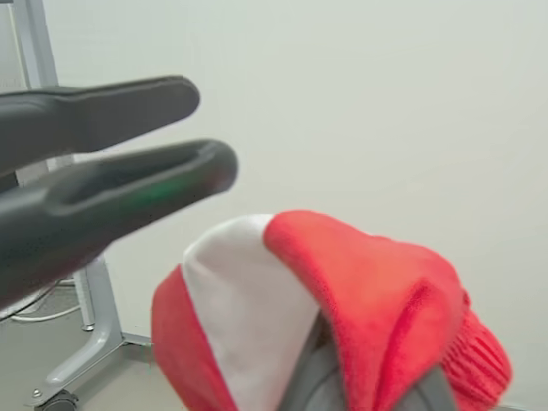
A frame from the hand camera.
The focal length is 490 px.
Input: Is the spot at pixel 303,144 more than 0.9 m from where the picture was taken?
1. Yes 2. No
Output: 2
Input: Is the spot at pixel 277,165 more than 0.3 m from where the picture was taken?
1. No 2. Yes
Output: 2
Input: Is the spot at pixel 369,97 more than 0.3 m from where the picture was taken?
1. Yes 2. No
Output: 1
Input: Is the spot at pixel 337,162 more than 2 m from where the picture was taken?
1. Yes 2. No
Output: 2
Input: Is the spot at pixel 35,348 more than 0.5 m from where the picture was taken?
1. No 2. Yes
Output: 2
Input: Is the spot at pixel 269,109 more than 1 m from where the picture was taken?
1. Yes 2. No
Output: 2
